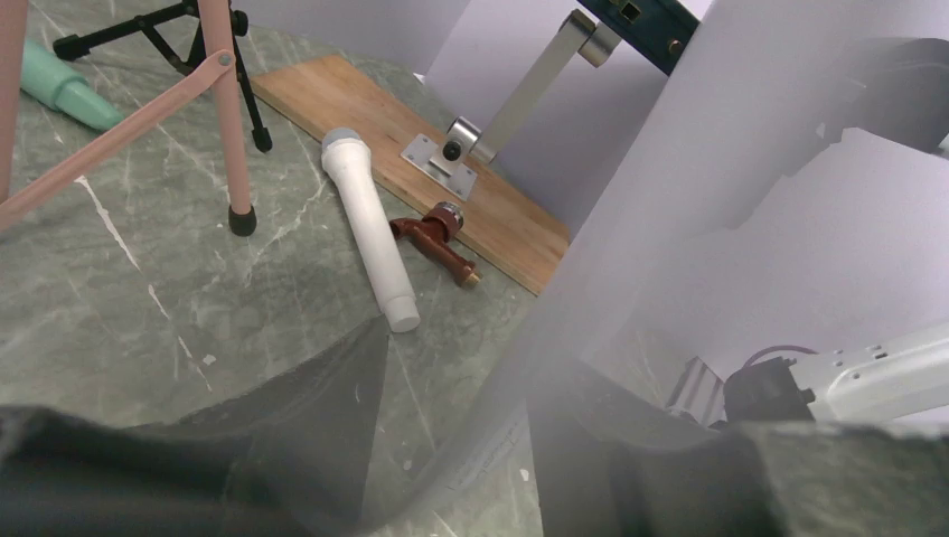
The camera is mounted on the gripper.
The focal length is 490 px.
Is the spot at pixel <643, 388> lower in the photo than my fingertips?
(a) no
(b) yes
b

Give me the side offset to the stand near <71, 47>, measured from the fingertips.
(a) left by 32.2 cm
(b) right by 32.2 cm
a

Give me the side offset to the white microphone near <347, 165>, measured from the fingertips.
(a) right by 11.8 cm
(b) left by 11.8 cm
b

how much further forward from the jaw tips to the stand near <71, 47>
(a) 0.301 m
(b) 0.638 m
a

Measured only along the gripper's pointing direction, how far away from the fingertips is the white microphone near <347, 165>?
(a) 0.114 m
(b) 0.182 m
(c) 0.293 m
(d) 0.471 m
c

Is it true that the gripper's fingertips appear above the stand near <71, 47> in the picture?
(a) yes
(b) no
b

